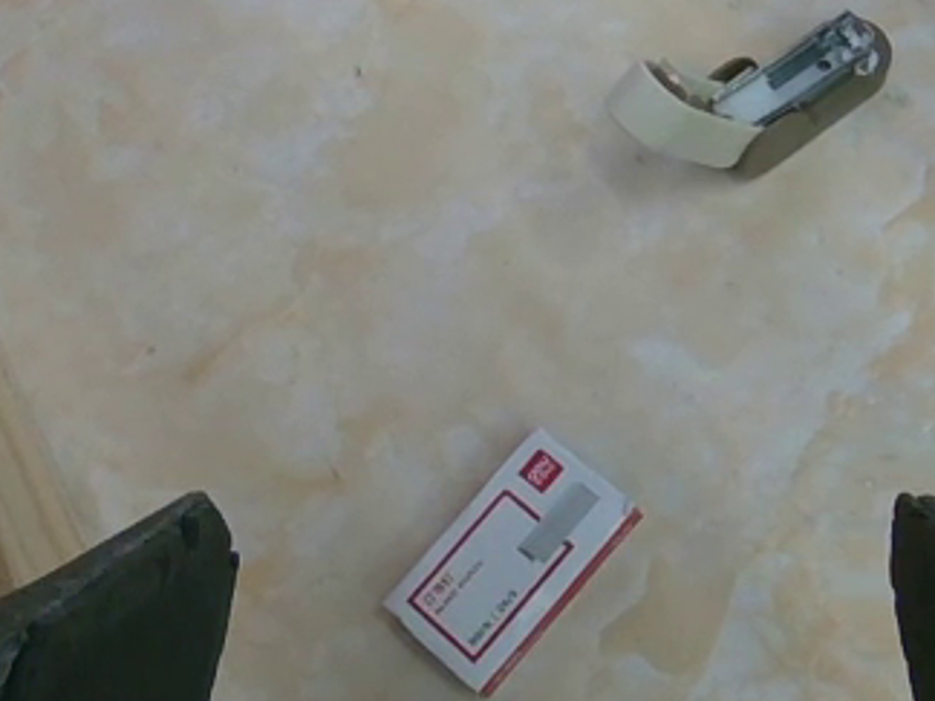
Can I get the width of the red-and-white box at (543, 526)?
39mm
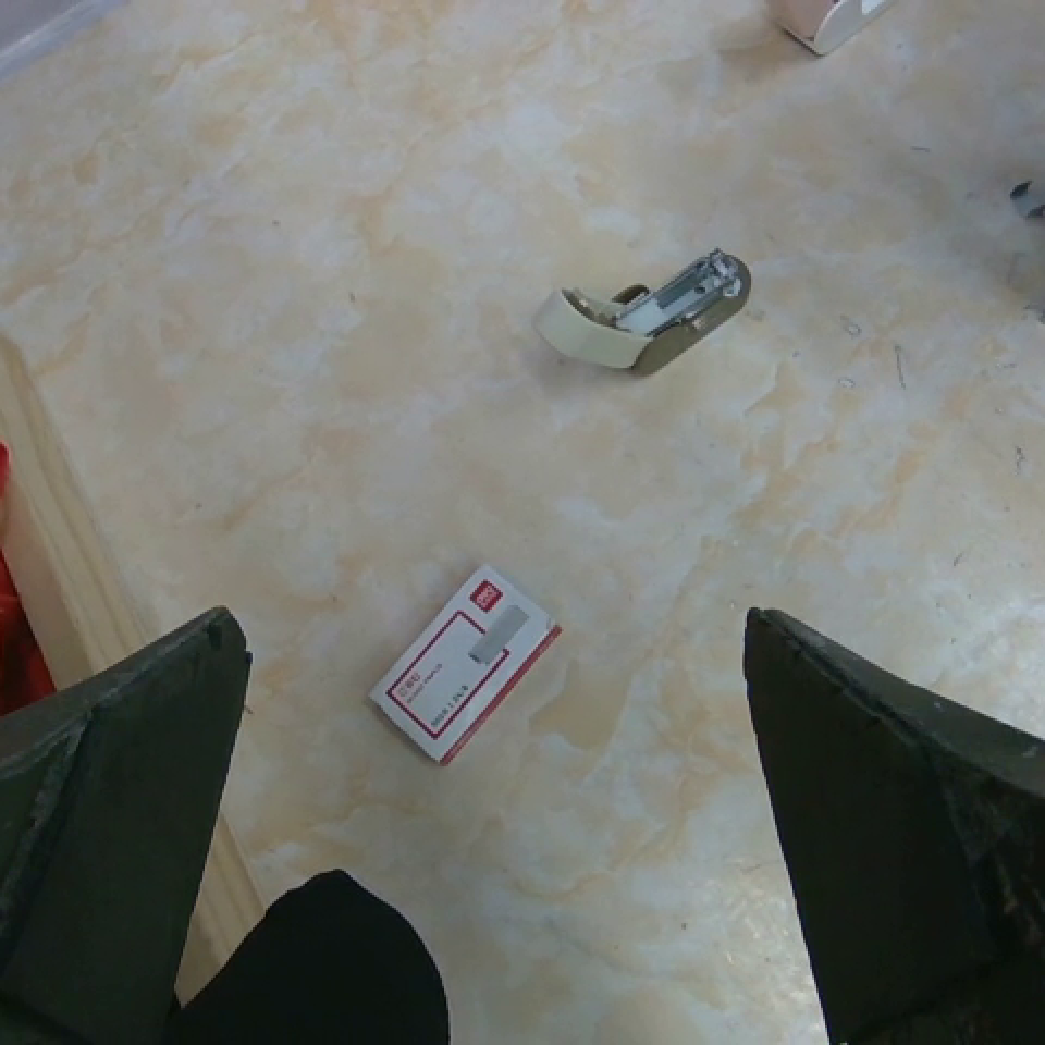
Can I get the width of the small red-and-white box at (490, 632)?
40mm
